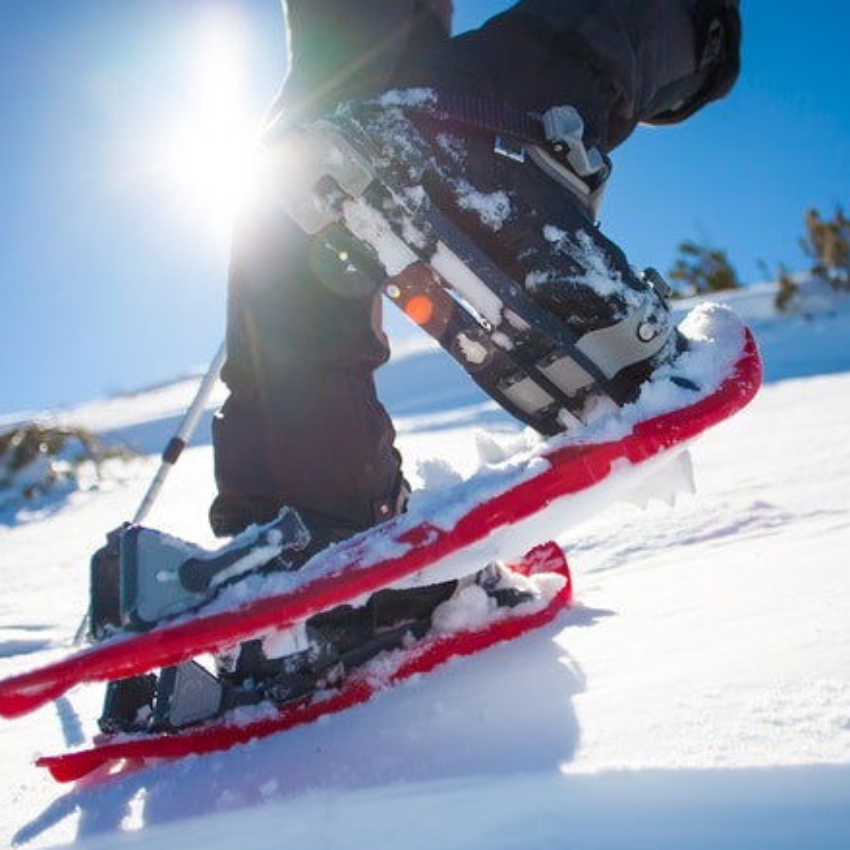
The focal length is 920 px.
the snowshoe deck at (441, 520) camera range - 0.65 m
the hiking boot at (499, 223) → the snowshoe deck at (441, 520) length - 0.24 m
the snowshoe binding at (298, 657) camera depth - 0.75 m
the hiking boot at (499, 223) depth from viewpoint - 0.71 m
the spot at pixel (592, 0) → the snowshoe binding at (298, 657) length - 0.59 m
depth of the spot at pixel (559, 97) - 0.73 m
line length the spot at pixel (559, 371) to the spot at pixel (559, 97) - 0.22 m
